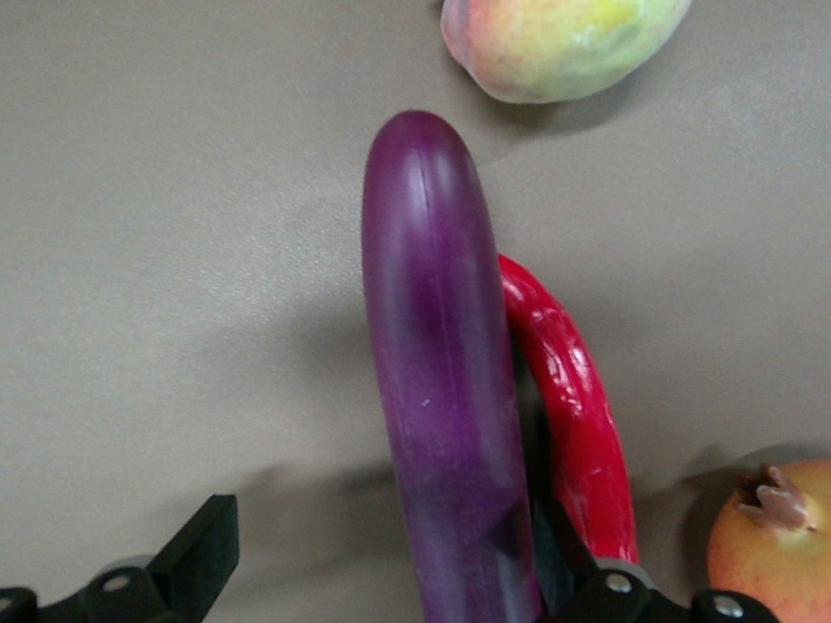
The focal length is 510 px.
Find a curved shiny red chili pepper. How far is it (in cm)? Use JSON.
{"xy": [590, 483], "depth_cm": 15.6}
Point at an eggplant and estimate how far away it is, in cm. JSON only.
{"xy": [436, 318], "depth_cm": 13.1}
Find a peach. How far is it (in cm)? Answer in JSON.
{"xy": [529, 51], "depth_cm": 12.4}
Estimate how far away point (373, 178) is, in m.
0.129
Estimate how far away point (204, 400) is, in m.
0.173
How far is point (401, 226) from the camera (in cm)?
12.6
